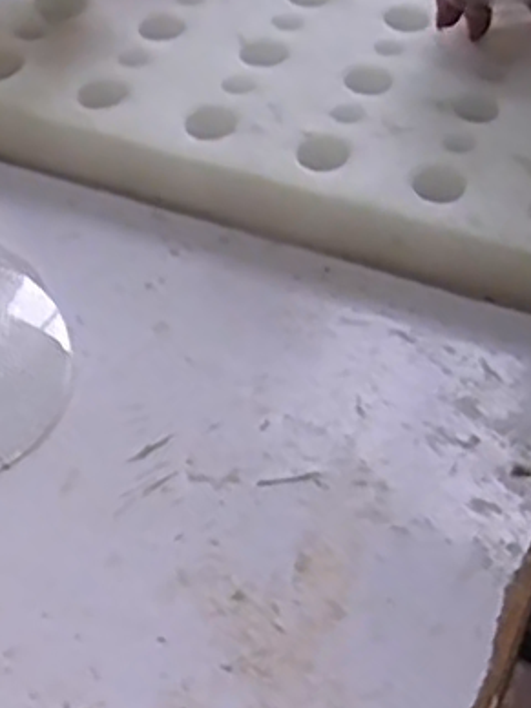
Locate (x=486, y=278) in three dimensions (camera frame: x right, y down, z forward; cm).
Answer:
(10.4, -3.5, 47.5)

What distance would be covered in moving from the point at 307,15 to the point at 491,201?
183 mm

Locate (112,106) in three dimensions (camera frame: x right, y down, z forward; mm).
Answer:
(-76, -123, 525)

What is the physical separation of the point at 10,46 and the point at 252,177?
0.16m

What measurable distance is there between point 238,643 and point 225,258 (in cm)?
20.3

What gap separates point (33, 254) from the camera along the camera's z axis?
1.614 ft

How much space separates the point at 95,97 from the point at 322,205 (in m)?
0.14

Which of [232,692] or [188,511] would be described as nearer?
[232,692]

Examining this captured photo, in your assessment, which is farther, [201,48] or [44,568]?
[201,48]

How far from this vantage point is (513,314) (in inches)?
18.74

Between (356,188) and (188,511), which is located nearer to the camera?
(188,511)

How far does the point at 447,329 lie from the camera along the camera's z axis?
1.547 feet

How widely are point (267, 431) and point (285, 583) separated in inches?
2.85

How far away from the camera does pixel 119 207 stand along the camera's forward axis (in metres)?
0.53

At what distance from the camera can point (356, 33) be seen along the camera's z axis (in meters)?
0.58

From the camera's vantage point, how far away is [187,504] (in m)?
0.41

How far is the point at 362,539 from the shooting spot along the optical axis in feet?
1.29

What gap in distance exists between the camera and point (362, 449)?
0.42m

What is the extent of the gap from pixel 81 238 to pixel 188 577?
7.77 inches

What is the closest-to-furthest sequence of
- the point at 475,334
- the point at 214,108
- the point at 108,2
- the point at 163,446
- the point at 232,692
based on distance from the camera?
the point at 232,692 → the point at 163,446 → the point at 475,334 → the point at 214,108 → the point at 108,2

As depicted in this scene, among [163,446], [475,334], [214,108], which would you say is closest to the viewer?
[163,446]

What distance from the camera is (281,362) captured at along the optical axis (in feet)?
1.50

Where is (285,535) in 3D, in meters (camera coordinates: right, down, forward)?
(0.008, 0.071, 0.396)
